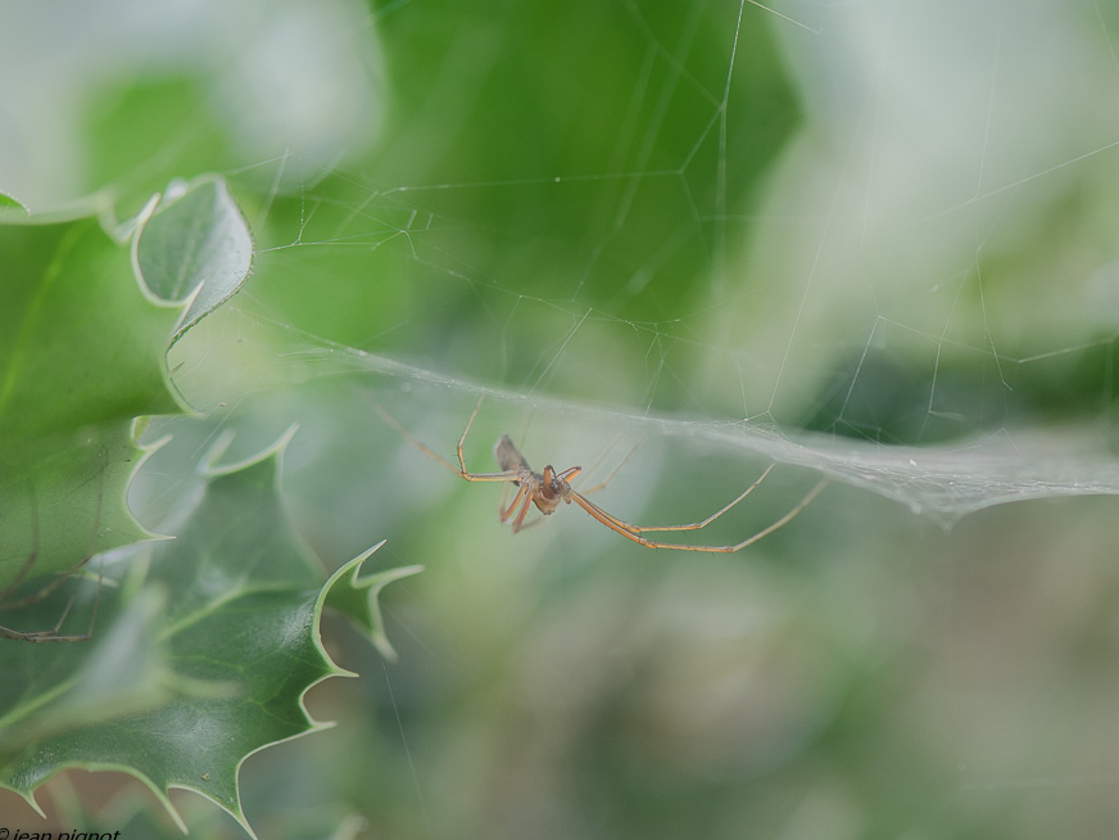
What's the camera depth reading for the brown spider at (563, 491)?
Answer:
5.1 cm
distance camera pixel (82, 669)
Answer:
2.9 cm
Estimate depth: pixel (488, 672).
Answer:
5.1 cm
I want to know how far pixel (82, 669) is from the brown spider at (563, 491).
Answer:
2.6 cm
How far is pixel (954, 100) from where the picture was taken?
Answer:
5.1 cm
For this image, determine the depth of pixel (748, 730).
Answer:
5.4 cm
